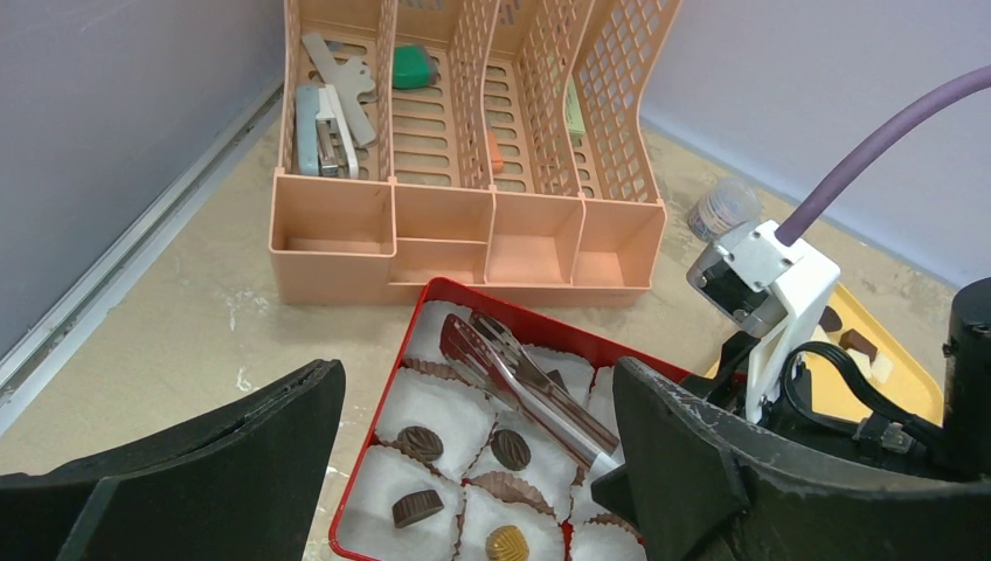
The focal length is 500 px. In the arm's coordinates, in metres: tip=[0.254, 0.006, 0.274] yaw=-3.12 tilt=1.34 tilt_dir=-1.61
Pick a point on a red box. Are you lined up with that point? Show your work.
Red box: at (538, 330)
Spot straight below the gripper: (391, 479)
Gap right in the image ≈ 0.104 m
Gap up in the image ≈ 0.118 m
Image right, in the arm's axes = (cos(yaw), sin(yaw)) = (cos(-3.12), sin(-3.12)) = (-1.000, -0.022)
Image up, in the arm's axes = (-sin(yaw), cos(yaw)) = (0.022, -1.000)
Move = gap right · image right + gap up · image up = 0.104 · (-1.000, -0.022) + 0.118 · (0.022, -1.000) = (-0.101, -0.120) m
Goal = tip + move = (0.254, 0.006) + (-0.101, -0.120) = (0.153, -0.114) m
Length of the move = √((-0.101)² + (-0.120)²) = 0.157 m
Lined up (within 0.02 m)? 0.157 ≥ 0.02, so no
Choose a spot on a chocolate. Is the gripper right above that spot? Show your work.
Chocolate: at (417, 505)
Spot straight below the gripper: (391, 479)
Gap right in the image ≈ 0.019 m
Gap up in the image ≈ -0.016 m
Image right, in the arm's axes = (cos(yaw), sin(yaw)) = (cos(-3.12), sin(-3.12)) = (-1.000, -0.022)
Image up, in the arm's axes = (-sin(yaw), cos(yaw)) = (0.022, -1.000)
Move = gap right · image right + gap up · image up = 0.019 · (-1.000, -0.022) + (-0.016) · (0.022, -1.000) = (-0.019, 0.016) m
Goal = tip + move = (0.254, 0.006) + (-0.019, 0.016) = (0.235, 0.022) m
Length of the move = √((-0.019)² + 0.016²) = 0.025 m
Lined up (within 0.02 m)? 0.025 ≥ 0.02, so no
